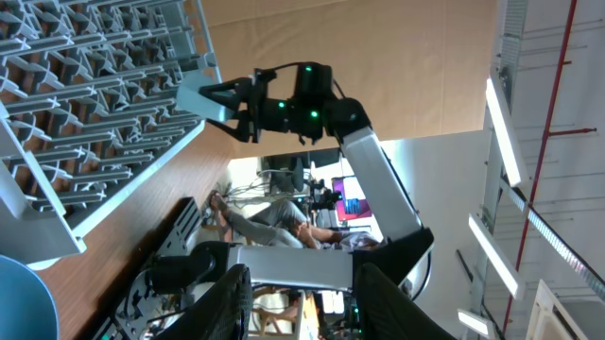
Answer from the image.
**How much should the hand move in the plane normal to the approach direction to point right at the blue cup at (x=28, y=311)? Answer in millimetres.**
279 mm to the left, 192 mm down

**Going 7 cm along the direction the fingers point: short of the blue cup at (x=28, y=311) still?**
Yes

